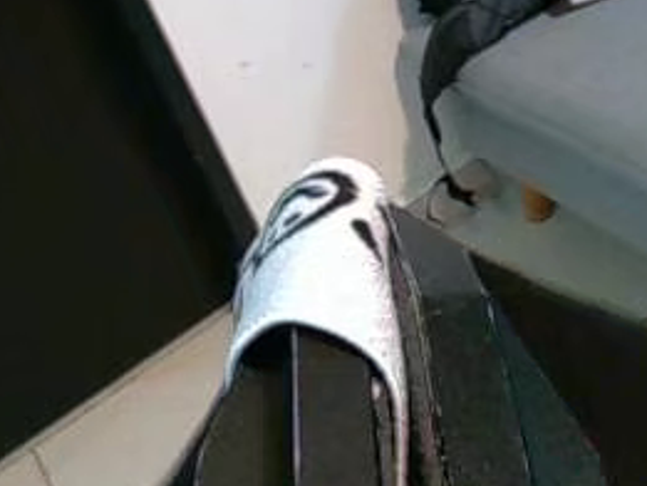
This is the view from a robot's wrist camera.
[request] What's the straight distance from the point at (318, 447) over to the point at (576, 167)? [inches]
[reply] approx 41.9 inches
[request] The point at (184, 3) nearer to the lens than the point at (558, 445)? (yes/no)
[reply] no
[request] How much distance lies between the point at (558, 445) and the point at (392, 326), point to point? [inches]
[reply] Roughly 0.6 inches.
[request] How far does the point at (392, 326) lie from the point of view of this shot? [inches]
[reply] Close to 3.4 inches.
